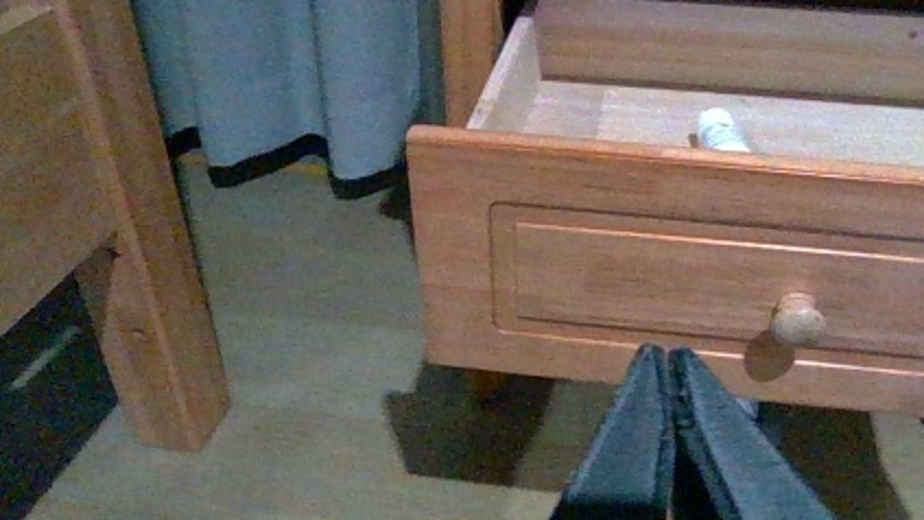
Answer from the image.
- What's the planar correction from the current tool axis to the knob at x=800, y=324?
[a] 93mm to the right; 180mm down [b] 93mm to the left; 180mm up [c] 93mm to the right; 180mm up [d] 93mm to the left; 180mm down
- a
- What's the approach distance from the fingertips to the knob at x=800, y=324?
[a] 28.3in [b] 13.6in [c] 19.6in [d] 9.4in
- d
